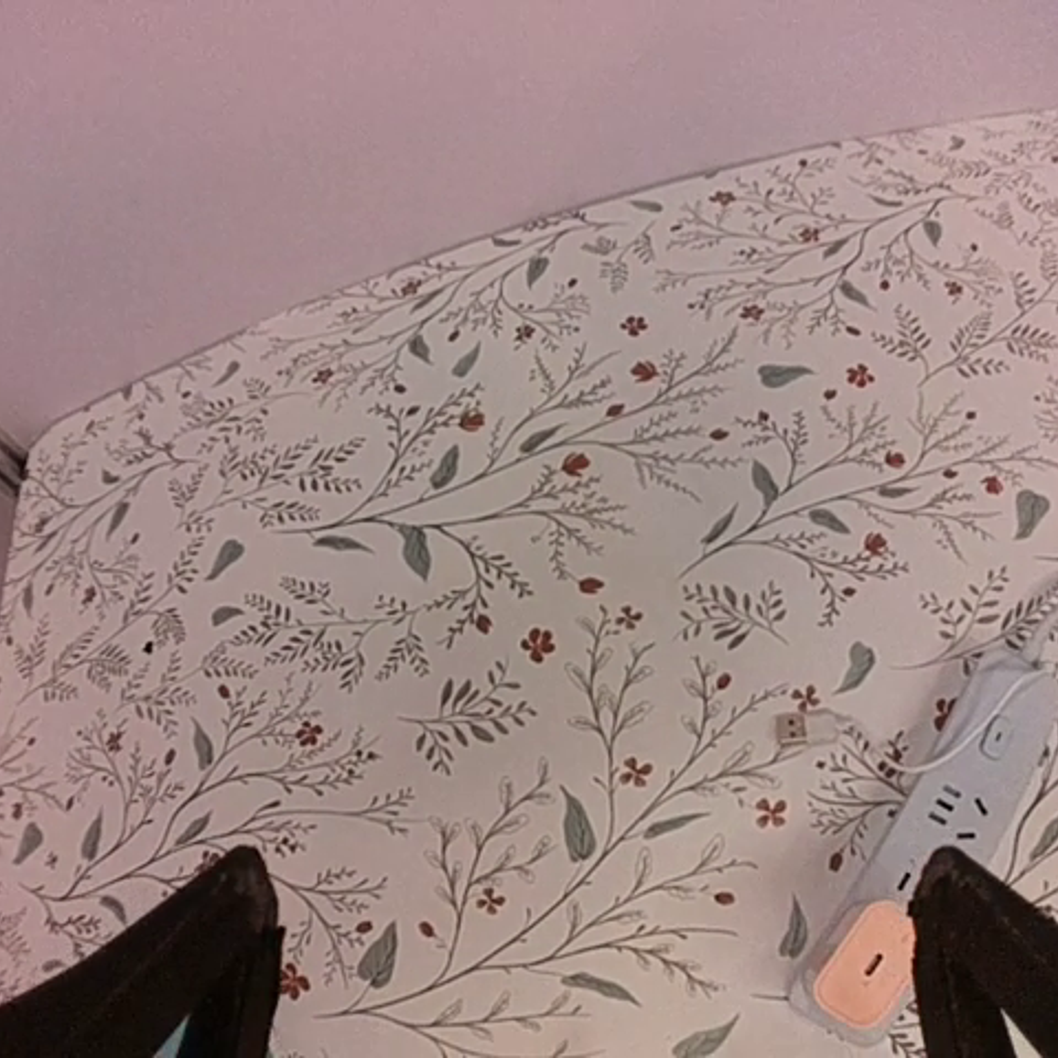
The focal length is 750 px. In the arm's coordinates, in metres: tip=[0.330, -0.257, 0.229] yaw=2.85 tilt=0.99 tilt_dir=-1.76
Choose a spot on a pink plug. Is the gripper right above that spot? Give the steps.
Pink plug: at (871, 986)
Spot straight below the gripper: (676, 922)
Gap right in the picture ≈ 0.068 m
Gap up in the picture ≈ -0.029 m
Picture right, in the arm's axes = (cos(yaw), sin(yaw)) = (cos(2.85), sin(2.85)) = (-0.958, 0.287)
Picture up, in the arm's axes = (-sin(yaw), cos(yaw)) = (-0.287, -0.958)
Move = gap right × picture right + gap up × picture up = 0.068 × (-0.958, 0.287) + (-0.029) × (-0.287, -0.958) = (-0.057, 0.047) m
New position = tip + move = (0.330, -0.257) + (-0.057, 0.047) = (0.273, -0.210) m
Distance to move = √((-0.057)² + 0.047²) = 0.074 m
Lined up (within 0.02 m)? 0.074 ≥ 0.02, so no
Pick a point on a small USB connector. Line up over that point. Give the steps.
Small USB connector: at (801, 724)
Spot straight below the gripper: (676, 922)
Gap right in the picture ≈ 0.059 m
Gap up in the picture ≈ 0.083 m
Picture right, in the arm's axes = (cos(yaw), sin(yaw)) = (cos(2.85), sin(2.85)) = (-0.958, 0.287)
Picture up, in the arm's axes = (-sin(yaw), cos(yaw)) = (-0.287, -0.958)
Move = gap right × picture right + gap up × picture up = 0.059 × (-0.958, 0.287) + 0.083 × (-0.287, -0.958) = (-0.080, -0.063) m
New position = tip + move = (0.330, -0.257) + (-0.080, -0.063) = (0.250, -0.320) m
Distance to move = √((-0.080)² + (-0.063)²) = 0.102 m
Lined up already (within 0.02 m)? 0.102 ≥ 0.02, so no
